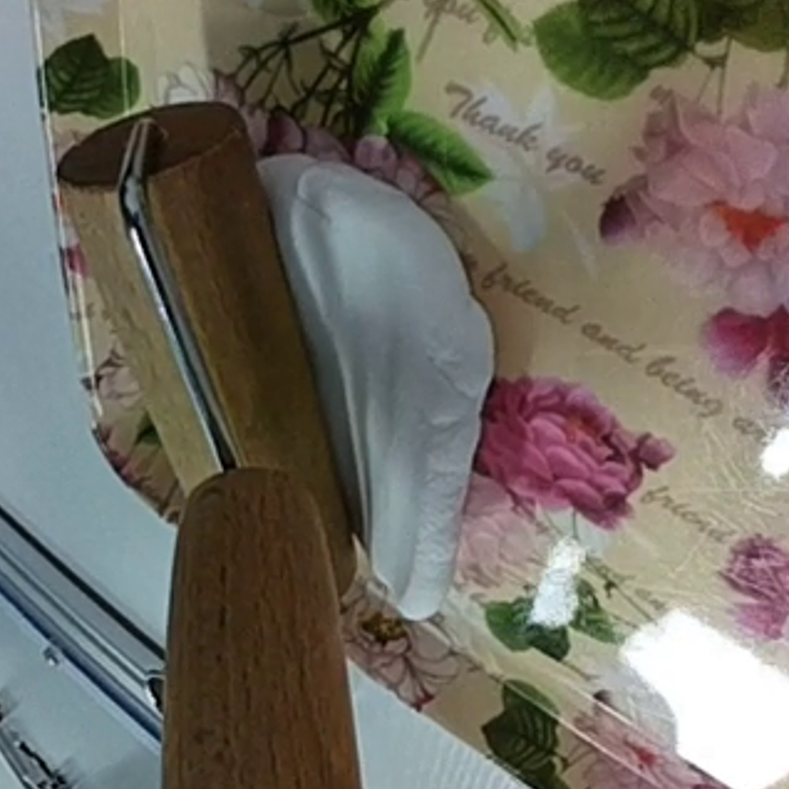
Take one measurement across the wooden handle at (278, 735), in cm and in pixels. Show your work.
Physical span ≈ 2.4 cm
Endpoints: (164, 735), (353, 735)
Span in the image = 353 − 164 = 189 px
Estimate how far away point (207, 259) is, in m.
0.122
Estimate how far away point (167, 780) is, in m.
0.099
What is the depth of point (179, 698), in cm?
10.7
